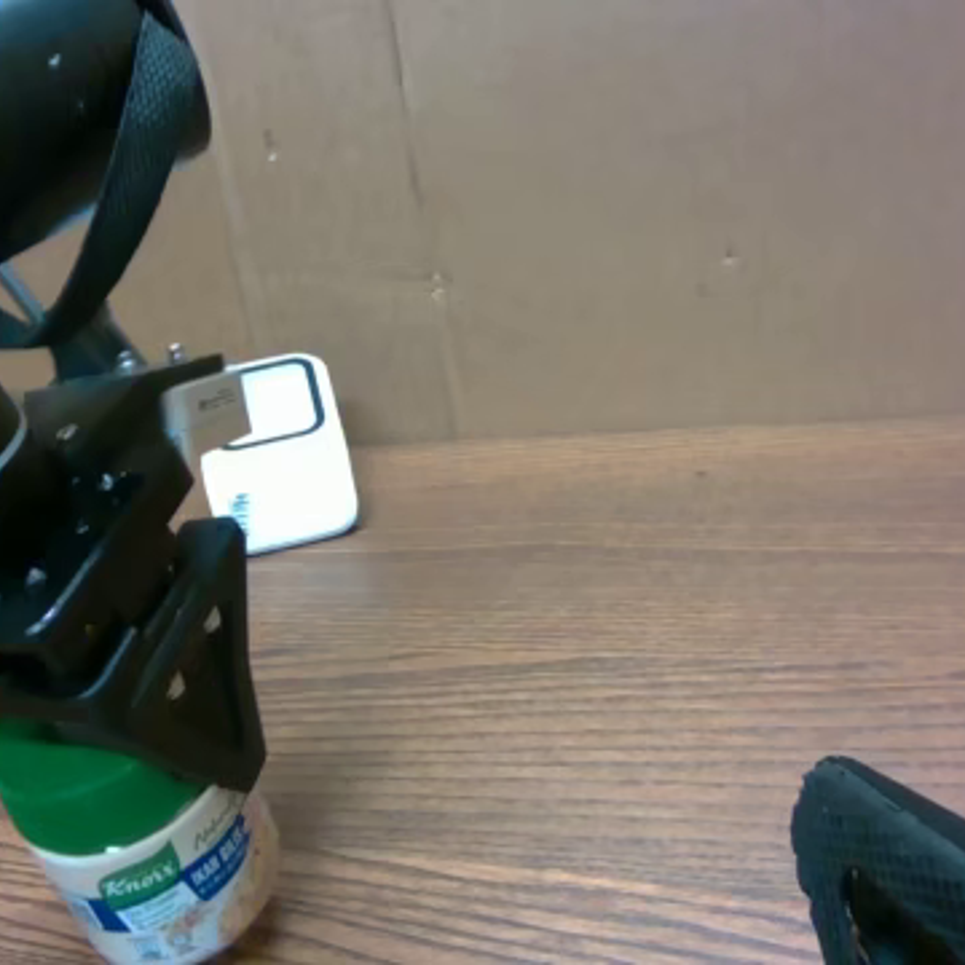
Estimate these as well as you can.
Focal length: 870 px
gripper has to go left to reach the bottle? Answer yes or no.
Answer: yes
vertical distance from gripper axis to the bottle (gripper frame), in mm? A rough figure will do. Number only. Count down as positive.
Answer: 117
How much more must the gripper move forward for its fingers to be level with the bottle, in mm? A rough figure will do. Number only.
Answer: 100
